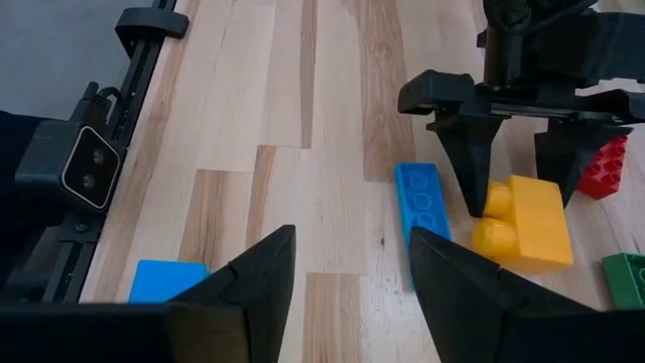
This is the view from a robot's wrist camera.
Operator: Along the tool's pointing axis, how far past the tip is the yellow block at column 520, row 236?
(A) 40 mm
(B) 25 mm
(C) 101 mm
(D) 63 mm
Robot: C
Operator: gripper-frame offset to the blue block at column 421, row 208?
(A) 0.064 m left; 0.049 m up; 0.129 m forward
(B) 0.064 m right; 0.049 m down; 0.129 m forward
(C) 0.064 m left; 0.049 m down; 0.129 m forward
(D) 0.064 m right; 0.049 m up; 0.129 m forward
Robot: B
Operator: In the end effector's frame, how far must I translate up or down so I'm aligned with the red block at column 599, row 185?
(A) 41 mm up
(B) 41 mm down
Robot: B
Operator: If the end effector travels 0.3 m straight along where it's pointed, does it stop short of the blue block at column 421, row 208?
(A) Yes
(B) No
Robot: B
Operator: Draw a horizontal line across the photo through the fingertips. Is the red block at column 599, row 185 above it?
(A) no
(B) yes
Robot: B
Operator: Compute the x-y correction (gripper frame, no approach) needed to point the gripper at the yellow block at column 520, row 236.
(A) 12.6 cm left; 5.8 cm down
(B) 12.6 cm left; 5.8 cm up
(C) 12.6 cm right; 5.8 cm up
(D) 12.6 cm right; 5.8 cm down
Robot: D
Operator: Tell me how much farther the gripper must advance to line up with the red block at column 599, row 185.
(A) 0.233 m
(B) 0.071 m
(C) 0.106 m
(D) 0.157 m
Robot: D
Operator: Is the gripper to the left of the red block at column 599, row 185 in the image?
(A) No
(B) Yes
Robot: B
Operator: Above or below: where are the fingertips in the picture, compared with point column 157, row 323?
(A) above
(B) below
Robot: A
